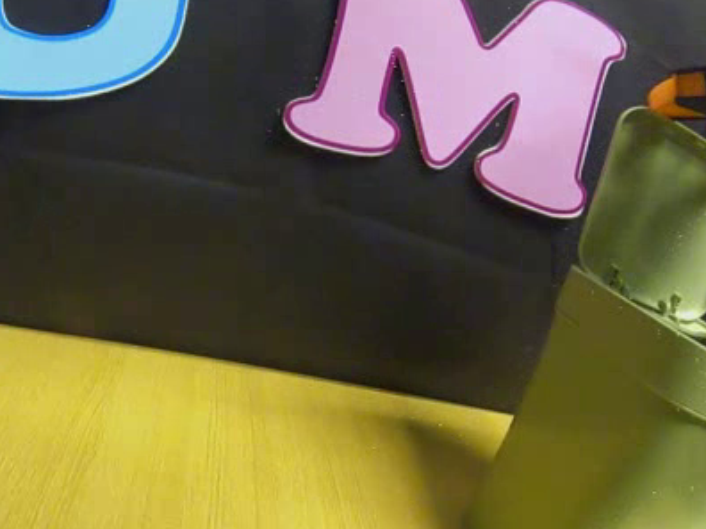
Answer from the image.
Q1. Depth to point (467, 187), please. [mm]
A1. Approx. 623 mm.

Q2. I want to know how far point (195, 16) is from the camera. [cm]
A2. Approx. 49.4 cm.

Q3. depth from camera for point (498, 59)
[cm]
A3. Approx. 57.1 cm.

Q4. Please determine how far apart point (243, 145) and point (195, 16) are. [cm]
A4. Approx. 15.4 cm.

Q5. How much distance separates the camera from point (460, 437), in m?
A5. Approx. 0.712 m.

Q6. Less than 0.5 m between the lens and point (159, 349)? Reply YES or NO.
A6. NO.

